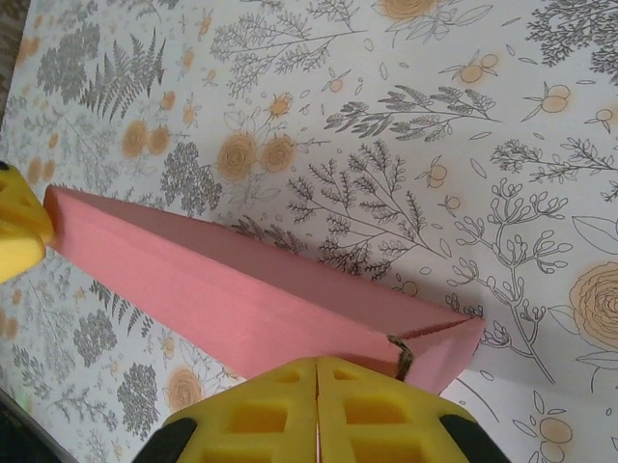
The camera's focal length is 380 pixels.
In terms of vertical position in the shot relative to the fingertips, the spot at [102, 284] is further up.
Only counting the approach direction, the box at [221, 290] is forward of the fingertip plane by 29 millimetres.
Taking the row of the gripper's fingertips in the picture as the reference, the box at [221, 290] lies above it.
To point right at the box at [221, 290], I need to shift 29 millimetres to the left and 5 millimetres up.
